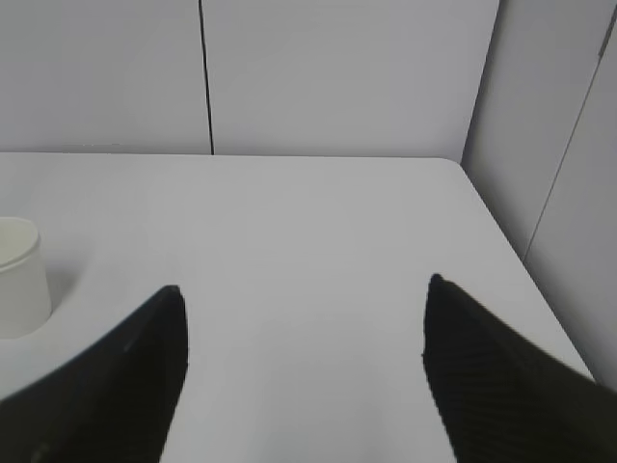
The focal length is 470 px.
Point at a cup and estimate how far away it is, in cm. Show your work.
Position in the image: (24, 291)
Edges: (25, 220), (25, 334)
Span in pixels = 334 - 220 = 114 px
Real span ~ 9.9 cm
Depth = focal length * real span / span in pixels = 470 * 9.9 / 114 = 40.8 cm
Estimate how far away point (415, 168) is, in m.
0.693
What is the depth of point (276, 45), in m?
0.643
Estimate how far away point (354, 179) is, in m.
0.657
